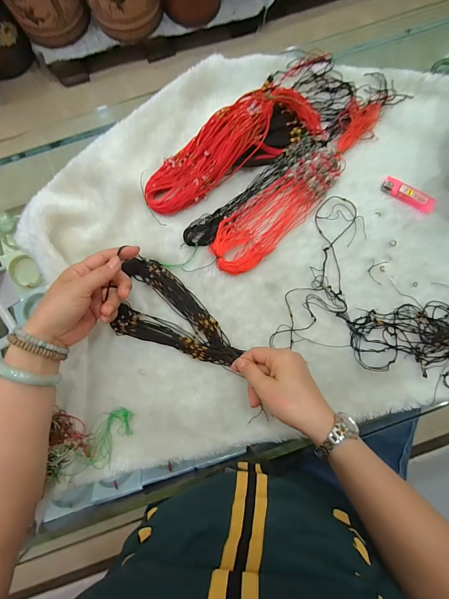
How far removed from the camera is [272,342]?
1.385ft

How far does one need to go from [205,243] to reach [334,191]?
20.7 cm

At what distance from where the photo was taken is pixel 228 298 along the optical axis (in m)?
0.439

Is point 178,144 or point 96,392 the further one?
point 178,144

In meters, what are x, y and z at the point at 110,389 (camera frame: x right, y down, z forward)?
(-0.157, 0.124, 0.418)

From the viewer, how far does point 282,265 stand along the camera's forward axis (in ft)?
1.448

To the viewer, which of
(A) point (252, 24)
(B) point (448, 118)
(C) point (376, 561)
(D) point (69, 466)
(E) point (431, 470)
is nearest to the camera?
(C) point (376, 561)

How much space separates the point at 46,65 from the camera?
135.5 centimetres

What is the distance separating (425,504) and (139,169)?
0.520 m

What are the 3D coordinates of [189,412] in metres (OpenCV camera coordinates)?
(-0.049, 0.156, 0.419)

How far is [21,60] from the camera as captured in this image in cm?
140.7

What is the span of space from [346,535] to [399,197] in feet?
1.412

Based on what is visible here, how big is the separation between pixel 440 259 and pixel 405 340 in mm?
131

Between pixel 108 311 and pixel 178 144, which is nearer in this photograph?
pixel 108 311

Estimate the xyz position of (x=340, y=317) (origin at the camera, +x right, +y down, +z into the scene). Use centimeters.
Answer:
(16.4, 2.6, 42.8)

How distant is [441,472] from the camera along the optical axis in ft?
3.764

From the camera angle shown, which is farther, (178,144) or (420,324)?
(178,144)

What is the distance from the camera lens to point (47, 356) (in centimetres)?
32.6

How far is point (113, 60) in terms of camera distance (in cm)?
139.4

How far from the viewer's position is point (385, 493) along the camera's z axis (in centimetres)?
28.3

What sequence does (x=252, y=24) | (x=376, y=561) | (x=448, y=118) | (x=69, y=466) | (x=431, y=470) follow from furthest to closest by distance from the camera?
1. (x=252, y=24)
2. (x=431, y=470)
3. (x=448, y=118)
4. (x=69, y=466)
5. (x=376, y=561)

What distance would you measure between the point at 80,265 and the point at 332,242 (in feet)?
1.119

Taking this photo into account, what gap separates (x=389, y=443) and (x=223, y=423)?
0.298 metres
